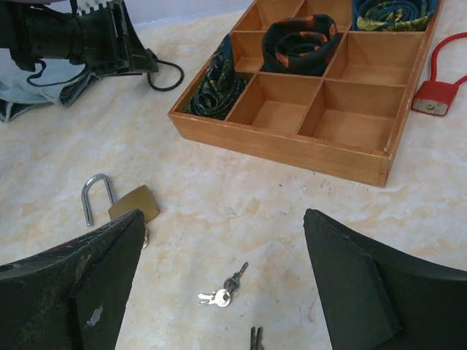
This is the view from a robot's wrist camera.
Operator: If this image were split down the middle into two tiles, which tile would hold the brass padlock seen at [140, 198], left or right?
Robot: left
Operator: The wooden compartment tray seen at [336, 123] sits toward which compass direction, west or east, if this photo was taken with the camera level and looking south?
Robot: west
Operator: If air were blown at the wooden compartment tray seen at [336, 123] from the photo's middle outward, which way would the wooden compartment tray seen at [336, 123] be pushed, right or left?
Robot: right
